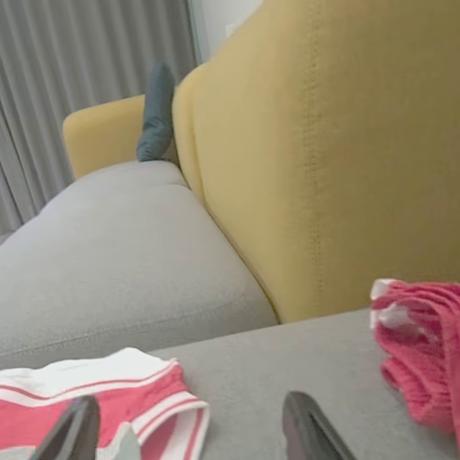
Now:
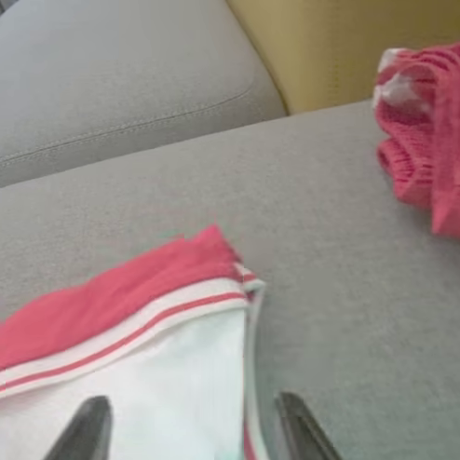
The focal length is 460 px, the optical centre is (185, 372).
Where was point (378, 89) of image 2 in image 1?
[374, 313]
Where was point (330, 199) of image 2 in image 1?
[341, 414]
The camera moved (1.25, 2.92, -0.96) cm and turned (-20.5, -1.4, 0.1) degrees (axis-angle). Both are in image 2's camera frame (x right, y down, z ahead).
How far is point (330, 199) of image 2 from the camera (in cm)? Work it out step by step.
Same point in image 1: (341, 414)
Lens distortion: small
With the camera's turn undone = (341, 414) rotated by (20.5, 1.4, -0.1) degrees = (359, 246)
Parallax in y = 246 - 199 = 47 px
Pixels from centre = 246 - 372 = -126 px
Depth = (focal length * move down - pixels from centre * move ahead) / parallax = (460 * 2.92 - (-126) * (-0.96)) / 47 = (1343.2 - 120.96) / 47 = 1222.24 / 47 = 26.0 cm
